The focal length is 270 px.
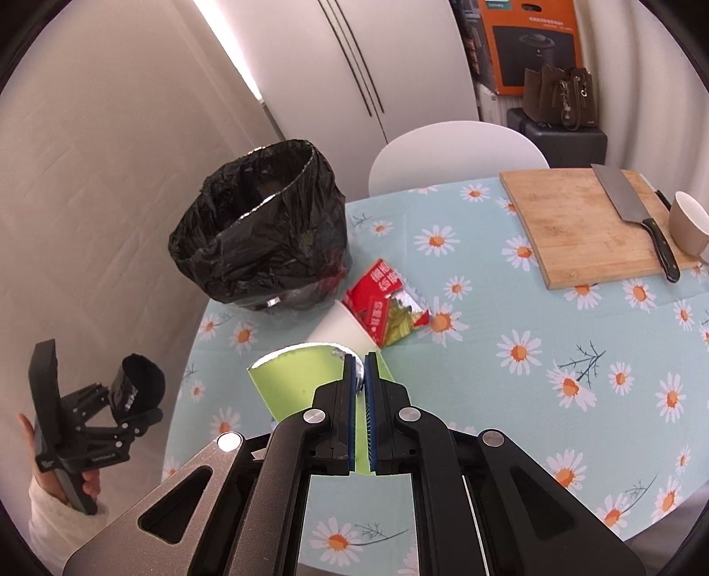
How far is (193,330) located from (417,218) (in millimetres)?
648

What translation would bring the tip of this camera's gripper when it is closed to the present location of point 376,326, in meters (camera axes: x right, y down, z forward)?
(0.027, 0.003, 0.207)

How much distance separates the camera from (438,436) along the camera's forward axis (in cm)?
6.5

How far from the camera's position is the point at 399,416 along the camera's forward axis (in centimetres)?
7.6

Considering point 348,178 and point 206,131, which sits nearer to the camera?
point 206,131

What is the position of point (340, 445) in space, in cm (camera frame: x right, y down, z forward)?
(-0.4, 4.3, 6.9)

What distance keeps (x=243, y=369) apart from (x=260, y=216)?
25.1 cm

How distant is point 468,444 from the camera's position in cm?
6.7

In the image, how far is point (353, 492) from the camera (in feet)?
0.773

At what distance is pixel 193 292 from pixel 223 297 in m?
0.513

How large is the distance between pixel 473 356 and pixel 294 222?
9.47 inches

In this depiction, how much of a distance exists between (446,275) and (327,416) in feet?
1.021

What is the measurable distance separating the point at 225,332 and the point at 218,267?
0.803 feet

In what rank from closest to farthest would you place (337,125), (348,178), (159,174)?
(159,174) < (337,125) < (348,178)

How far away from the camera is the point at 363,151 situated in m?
1.304

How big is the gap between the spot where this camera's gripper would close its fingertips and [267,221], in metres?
0.176

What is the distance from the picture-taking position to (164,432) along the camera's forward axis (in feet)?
1.648

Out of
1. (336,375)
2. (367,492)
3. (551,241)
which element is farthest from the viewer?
(551,241)

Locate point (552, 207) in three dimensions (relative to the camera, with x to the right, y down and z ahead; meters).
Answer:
(0.308, -0.135, 0.323)

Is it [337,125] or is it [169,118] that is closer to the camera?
[169,118]

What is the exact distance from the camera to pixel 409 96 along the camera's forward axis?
1012 mm

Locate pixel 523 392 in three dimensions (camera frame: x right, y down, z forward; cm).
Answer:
(17.8, 10.2, 23.3)

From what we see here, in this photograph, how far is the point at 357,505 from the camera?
22.5 centimetres

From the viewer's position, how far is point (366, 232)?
45.5 cm

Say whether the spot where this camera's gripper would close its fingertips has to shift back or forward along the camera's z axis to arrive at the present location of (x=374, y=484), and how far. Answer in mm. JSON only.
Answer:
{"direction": "forward", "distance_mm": 106}

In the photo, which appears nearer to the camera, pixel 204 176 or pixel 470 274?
pixel 470 274

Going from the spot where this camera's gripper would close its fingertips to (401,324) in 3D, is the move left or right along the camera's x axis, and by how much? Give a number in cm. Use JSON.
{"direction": "right", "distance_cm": 5.4}
